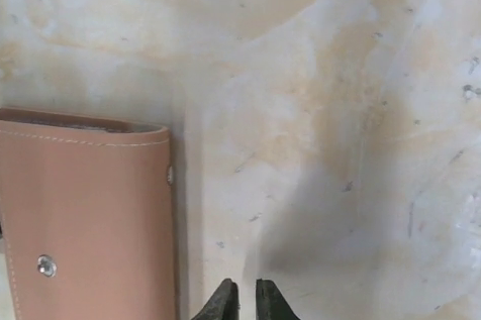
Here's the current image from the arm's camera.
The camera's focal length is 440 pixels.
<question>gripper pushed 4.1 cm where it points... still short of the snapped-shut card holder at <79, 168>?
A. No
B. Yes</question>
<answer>A.</answer>
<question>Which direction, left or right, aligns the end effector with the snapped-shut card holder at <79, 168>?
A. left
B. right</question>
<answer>A.</answer>
